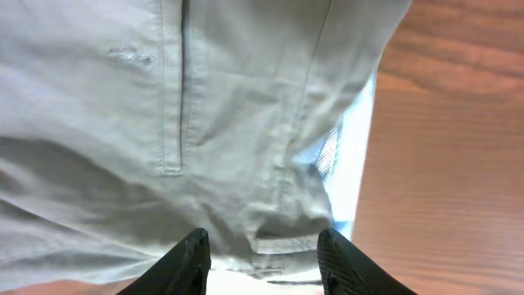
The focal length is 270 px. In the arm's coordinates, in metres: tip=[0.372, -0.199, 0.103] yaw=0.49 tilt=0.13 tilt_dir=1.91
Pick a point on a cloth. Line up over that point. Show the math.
Cloth: pixel (172, 97)
Going straight down, the gripper lands at: (259, 155)
Offset right in the picture ≈ -0.055 m
Offset up in the picture ≈ 0.039 m
Picture right, in the arm's axes = (cos(yaw), sin(yaw)) = (cos(0.49), sin(0.49)) = (0.882, 0.471)
Picture up, in the arm's axes = (-sin(yaw), cos(yaw)) = (-0.471, 0.882)
Move = offset right × picture right + offset up × picture up = -0.055 × (0.882, 0.471) + 0.039 × (-0.471, 0.882) = (-0.067, 0.008) m
New position = tip + move = (0.372, -0.199) + (-0.067, 0.008) = (0.305, -0.191) m
Distance to move = √((-0.067)² + 0.008²) = 0.067 m
Lined up already (within 0.02 m)? 0.067 ≥ 0.02, so no
